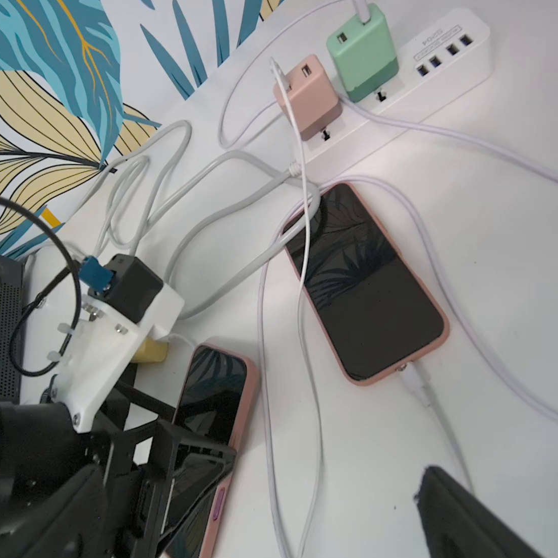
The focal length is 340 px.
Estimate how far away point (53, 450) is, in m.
0.172
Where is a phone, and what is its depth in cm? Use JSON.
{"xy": [383, 321], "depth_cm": 23.1}
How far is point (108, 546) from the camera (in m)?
0.170
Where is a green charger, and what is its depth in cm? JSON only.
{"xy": [359, 43], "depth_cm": 24.5}
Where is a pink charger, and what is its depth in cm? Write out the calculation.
Location: (313, 96)
Endpoints: (291, 103), (333, 89)
Apparent size = √((333 - 291)² + (103 - 89)²) = 44 px
Actual size ≈ 3.5 cm
Distance from the camera = focal length · actual size / apparent size = 340 · 3.5 / 44 = 27.0 cm
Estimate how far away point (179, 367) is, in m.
0.335
